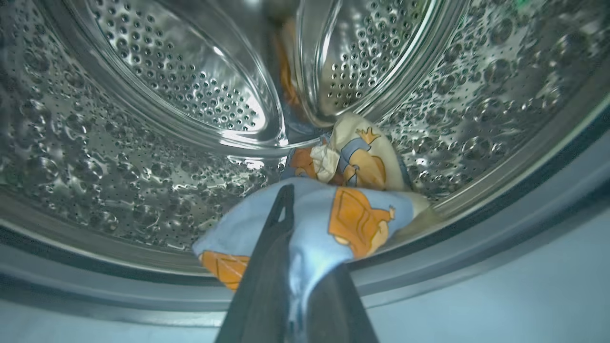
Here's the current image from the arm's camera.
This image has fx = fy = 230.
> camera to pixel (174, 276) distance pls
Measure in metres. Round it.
0.17 m
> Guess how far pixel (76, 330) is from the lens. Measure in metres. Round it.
0.13 m
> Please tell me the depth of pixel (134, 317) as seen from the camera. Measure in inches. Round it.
6 in
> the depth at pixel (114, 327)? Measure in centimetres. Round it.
14 cm
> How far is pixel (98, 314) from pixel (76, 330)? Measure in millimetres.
13 mm
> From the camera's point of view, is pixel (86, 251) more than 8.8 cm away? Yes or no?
yes
